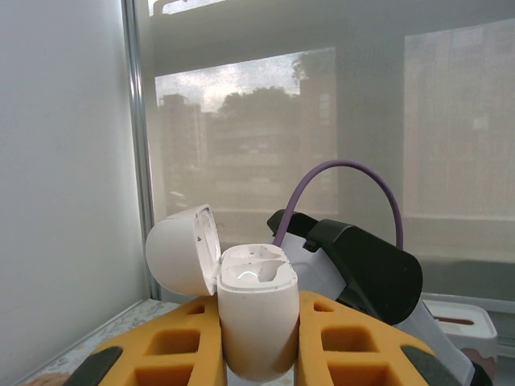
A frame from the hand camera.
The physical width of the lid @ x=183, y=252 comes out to 2.1 cm.
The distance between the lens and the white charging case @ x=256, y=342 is 7.0 cm.
